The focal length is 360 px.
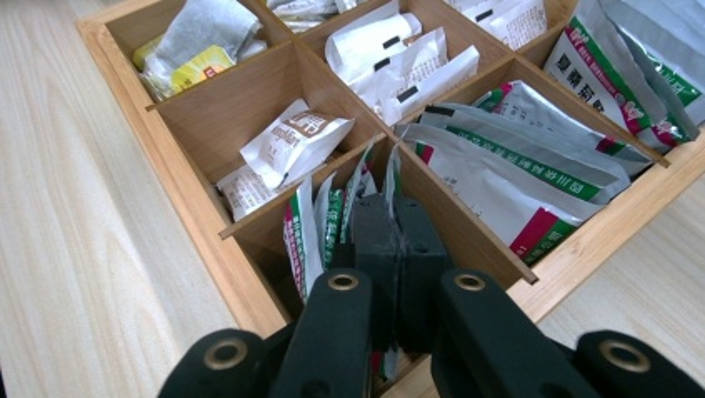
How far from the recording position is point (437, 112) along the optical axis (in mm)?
129

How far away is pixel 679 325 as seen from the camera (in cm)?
17.1

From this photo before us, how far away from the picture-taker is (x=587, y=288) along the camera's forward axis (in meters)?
0.181

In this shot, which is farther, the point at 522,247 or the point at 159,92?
the point at 159,92

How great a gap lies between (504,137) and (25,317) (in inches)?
9.55

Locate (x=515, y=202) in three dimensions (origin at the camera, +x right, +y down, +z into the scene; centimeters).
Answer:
(5.9, 0.1, 13.1)

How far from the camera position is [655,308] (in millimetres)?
175

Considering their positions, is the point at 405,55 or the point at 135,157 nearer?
the point at 405,55

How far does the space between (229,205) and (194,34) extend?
0.287 ft

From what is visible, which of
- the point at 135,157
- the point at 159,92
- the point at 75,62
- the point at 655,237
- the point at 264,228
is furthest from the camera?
the point at 75,62

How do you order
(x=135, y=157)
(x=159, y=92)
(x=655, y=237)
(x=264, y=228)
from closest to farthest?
(x=264, y=228)
(x=159, y=92)
(x=655, y=237)
(x=135, y=157)

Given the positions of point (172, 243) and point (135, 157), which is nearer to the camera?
point (172, 243)

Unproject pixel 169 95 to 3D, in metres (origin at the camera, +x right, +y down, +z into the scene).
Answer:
(-0.085, -0.048, 0.168)

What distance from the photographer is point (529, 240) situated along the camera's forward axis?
0.133 meters

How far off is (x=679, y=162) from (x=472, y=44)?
0.094m

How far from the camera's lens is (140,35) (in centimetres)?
18.9

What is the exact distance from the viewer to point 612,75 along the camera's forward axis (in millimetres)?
141

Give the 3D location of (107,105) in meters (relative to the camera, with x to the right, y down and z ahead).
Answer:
(-0.171, -0.065, 0.251)

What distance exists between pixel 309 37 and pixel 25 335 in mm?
203

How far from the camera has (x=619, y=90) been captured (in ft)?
0.460

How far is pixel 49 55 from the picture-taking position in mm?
277

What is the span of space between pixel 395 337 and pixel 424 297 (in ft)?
0.043

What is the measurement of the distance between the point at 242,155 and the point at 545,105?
0.484ft
